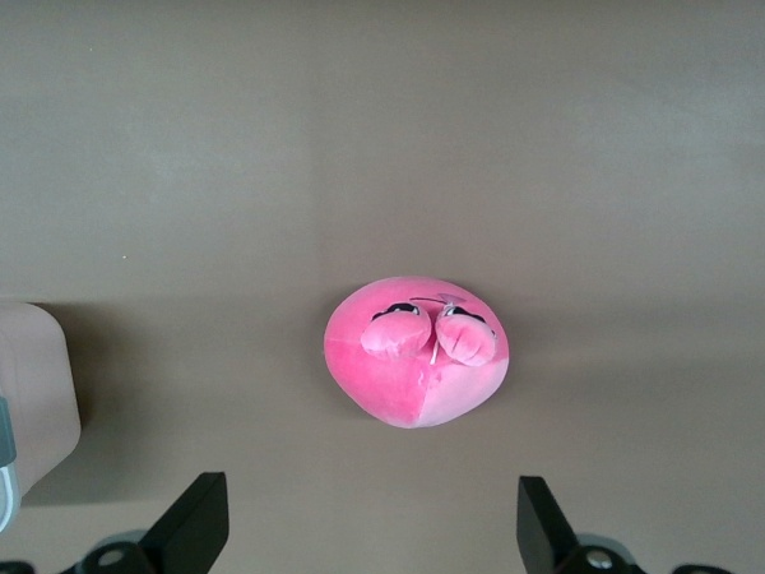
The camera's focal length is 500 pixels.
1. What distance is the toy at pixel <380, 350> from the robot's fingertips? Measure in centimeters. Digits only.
22.7
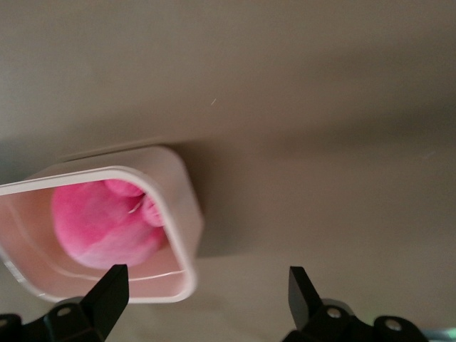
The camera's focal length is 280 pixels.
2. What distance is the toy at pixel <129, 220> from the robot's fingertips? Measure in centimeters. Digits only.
29.6
